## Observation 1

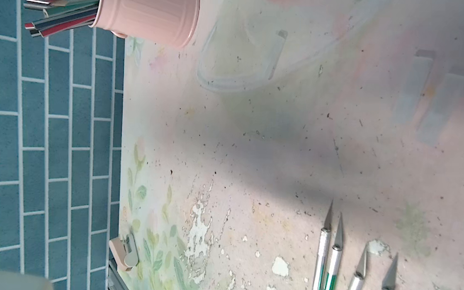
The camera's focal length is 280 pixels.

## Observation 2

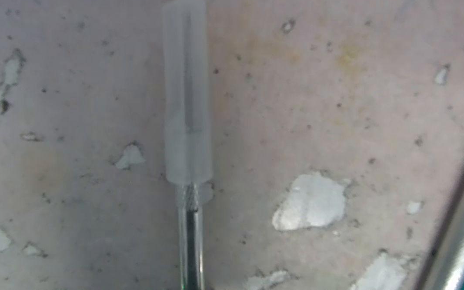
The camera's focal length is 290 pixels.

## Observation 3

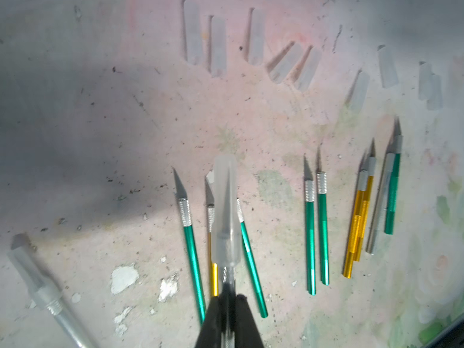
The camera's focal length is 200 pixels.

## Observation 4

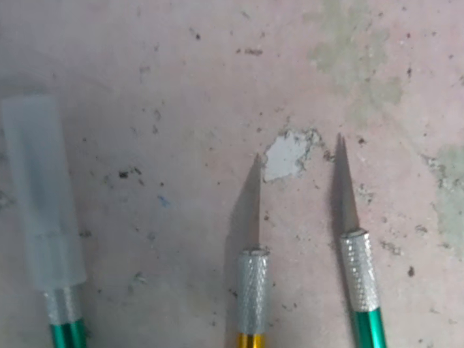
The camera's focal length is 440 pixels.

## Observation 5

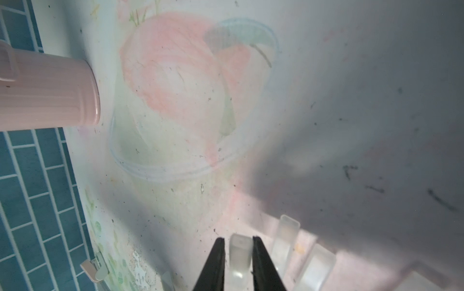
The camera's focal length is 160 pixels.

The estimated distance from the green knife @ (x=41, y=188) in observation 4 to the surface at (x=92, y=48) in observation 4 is 1.3 inches.
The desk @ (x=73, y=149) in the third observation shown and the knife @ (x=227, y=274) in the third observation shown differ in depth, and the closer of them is the knife.
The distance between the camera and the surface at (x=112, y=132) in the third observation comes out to 5.5 inches.
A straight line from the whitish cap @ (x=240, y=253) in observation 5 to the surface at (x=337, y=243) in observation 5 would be 2.1 inches long.
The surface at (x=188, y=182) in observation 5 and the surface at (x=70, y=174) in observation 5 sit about 21.2 inches from each other.
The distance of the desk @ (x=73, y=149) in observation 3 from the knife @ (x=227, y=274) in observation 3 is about 5.0 inches.
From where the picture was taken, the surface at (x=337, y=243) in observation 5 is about 3.5 inches away.
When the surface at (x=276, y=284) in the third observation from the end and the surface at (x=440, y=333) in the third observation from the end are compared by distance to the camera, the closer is the surface at (x=276, y=284) in the third observation from the end.
